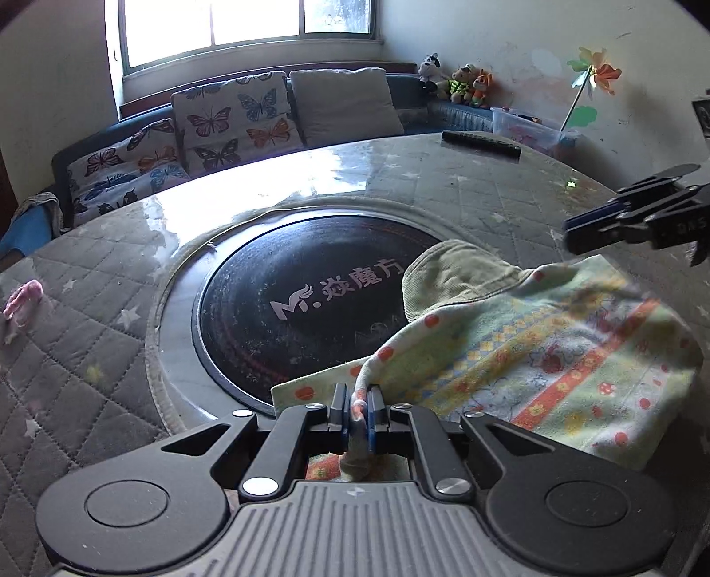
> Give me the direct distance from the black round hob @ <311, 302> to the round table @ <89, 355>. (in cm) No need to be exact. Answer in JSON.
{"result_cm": 19}
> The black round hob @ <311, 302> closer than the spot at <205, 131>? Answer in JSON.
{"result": true}
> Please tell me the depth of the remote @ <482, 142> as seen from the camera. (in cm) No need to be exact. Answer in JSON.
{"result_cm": 55}
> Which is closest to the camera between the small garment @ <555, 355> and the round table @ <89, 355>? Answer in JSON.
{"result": "small garment"}
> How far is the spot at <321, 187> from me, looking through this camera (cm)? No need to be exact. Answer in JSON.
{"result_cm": 39}
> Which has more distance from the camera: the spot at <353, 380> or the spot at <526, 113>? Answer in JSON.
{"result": "spot at <526, 113>"}
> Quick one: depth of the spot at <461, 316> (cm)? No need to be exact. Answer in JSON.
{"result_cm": 19}
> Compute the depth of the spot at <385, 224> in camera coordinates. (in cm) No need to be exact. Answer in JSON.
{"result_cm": 33}
